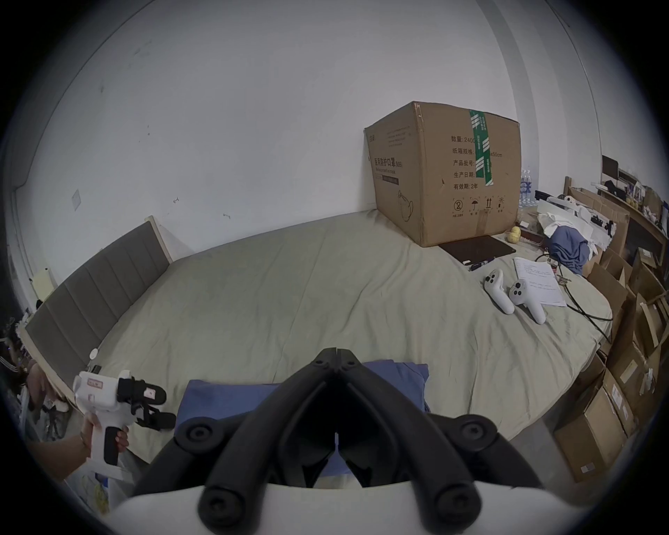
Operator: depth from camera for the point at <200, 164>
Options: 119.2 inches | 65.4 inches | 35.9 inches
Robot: 35.9 inches
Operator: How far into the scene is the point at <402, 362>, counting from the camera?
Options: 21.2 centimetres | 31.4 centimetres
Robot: 31.4 centimetres
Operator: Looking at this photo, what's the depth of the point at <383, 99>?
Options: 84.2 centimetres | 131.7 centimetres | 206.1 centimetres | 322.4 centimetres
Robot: 84.2 centimetres
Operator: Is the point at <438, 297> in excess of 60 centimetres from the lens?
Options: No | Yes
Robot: No
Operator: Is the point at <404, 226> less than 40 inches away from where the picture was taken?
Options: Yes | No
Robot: Yes
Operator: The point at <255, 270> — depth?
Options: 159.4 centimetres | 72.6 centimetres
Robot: 72.6 centimetres
